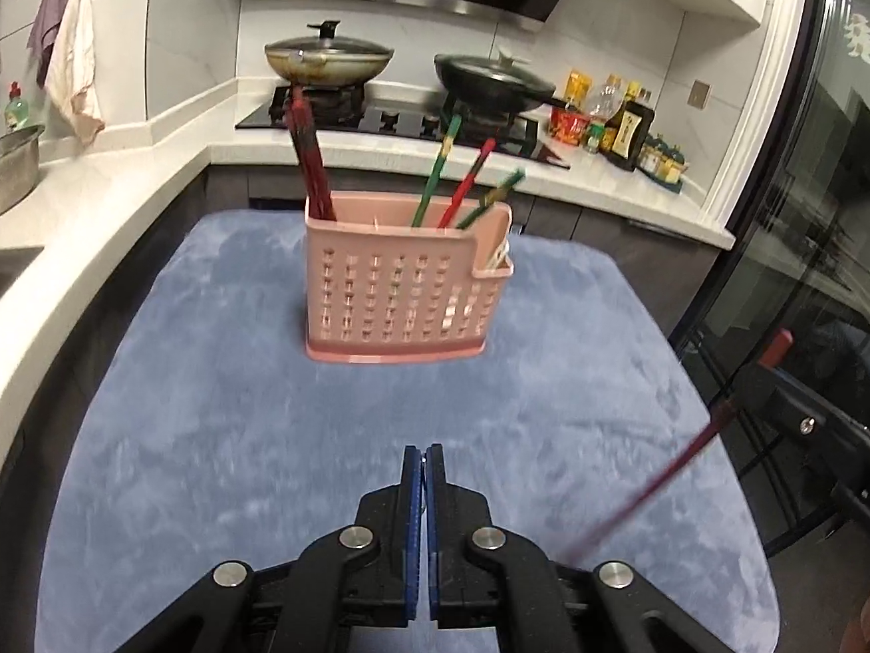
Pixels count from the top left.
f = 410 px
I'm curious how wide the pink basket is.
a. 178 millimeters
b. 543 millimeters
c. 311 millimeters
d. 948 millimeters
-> a
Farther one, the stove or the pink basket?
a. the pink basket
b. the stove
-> b
